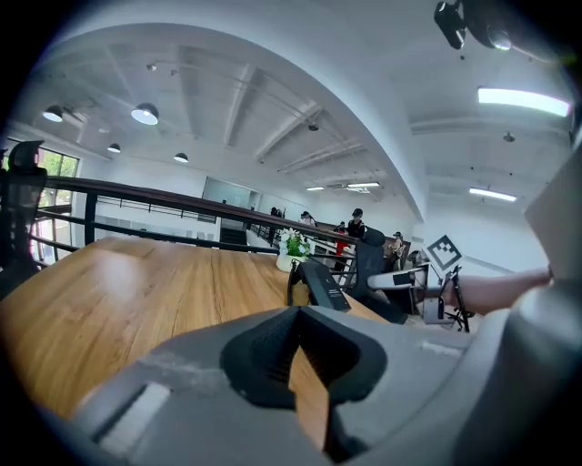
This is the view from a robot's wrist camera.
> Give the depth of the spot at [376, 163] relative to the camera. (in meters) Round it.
about 3.45 m
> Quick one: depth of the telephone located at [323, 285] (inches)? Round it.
about 16 in
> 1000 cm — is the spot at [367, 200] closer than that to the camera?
yes
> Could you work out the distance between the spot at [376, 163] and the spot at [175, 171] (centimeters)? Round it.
about 741 cm
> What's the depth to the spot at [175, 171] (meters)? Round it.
about 4.33 m
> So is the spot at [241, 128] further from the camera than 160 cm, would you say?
yes
